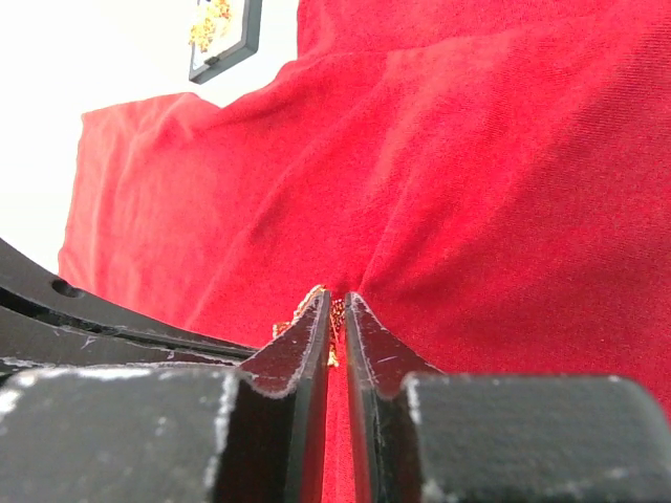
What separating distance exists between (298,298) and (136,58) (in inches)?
12.35

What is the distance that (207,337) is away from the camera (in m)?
0.150

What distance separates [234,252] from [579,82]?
0.179 metres

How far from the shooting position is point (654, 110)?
0.357 ft

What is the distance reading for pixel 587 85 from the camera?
0.394 feet

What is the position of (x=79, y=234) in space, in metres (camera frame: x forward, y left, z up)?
(0.414, 0.266, 0.020)

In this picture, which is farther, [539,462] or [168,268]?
[168,268]

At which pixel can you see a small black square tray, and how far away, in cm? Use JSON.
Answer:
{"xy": [225, 60], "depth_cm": 26.2}

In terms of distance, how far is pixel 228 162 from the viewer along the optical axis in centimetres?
25.0

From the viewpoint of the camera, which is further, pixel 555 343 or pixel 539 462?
pixel 555 343

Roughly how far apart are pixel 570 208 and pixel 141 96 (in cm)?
35.9

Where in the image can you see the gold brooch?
(338, 314)

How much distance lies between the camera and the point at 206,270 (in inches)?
9.91

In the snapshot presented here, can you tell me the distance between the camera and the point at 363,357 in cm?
8.8

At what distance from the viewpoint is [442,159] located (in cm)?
14.9

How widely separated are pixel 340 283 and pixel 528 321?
0.261 ft

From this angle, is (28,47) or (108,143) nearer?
(108,143)

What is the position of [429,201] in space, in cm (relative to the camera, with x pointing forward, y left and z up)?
(15.1, -3.3, 1.9)

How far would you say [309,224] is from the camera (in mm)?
197

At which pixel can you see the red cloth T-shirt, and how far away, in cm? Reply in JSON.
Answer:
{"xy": [503, 178], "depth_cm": 13.4}
